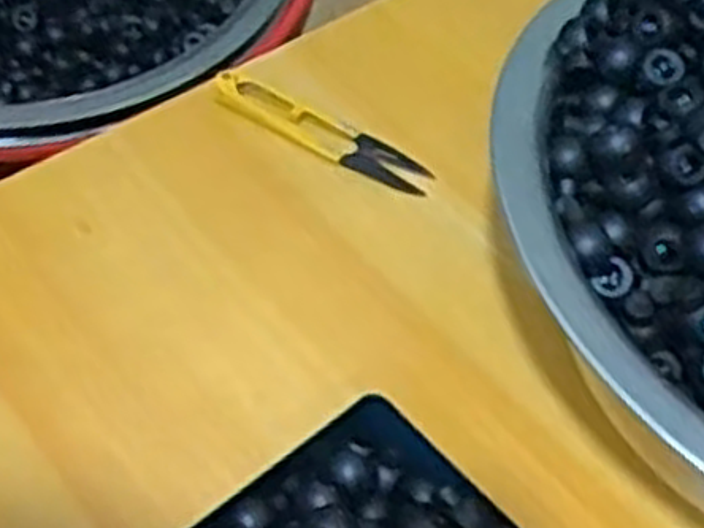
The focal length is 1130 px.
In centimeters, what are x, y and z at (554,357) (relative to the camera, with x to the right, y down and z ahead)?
(7.7, 3.5, 45.0)

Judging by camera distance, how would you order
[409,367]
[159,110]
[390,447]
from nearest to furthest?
[390,447] < [409,367] < [159,110]

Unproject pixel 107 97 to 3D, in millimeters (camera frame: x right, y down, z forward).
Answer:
(-116, -79, 524)

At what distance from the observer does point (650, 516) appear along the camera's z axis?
0.418 meters

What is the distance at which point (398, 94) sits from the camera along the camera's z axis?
2.110 feet

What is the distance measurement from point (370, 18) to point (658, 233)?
239 millimetres

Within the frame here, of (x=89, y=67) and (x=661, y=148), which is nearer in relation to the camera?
(x=661, y=148)

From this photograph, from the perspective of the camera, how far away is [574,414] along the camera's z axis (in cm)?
43.7

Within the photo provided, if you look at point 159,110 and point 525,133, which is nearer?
point 525,133

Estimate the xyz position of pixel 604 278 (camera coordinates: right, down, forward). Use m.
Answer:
(0.084, 0.004, 0.394)

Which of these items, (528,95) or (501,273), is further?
(501,273)

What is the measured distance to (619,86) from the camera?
16.62 inches

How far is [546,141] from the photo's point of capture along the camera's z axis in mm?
409

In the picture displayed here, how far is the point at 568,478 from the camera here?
0.421m

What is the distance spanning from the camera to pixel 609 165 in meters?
0.400

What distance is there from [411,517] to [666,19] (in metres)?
0.201

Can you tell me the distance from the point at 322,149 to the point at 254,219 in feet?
0.190

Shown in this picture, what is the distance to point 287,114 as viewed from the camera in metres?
0.509

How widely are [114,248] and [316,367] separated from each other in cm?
9.6

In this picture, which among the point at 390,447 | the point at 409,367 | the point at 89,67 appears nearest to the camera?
the point at 390,447

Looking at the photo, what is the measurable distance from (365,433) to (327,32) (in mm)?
249

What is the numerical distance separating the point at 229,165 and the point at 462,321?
0.378ft

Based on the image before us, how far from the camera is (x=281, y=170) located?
1.578ft
